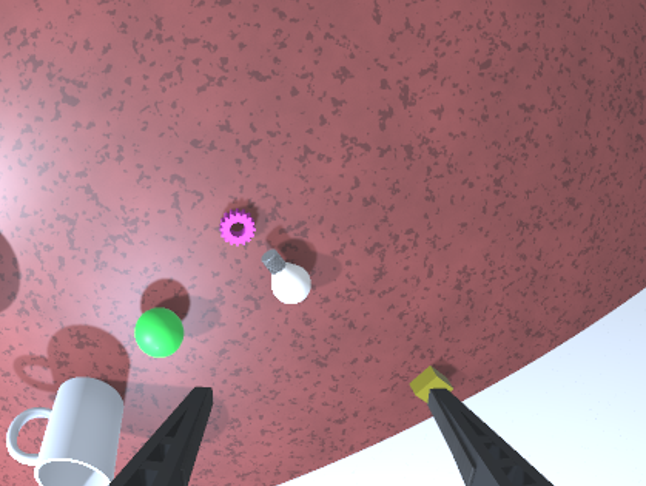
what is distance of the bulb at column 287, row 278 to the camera Approx. 33.3 cm.
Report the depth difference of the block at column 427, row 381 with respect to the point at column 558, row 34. Approx. 11.4 cm.
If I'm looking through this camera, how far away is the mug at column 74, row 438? Approx. 29.6 cm.
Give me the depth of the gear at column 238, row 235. Approx. 32.9 cm.
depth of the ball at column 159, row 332 Approx. 31.6 cm.
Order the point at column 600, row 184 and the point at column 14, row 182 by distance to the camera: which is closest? The point at column 14, row 182.
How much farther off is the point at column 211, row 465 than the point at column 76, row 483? Approx. 12.9 cm.
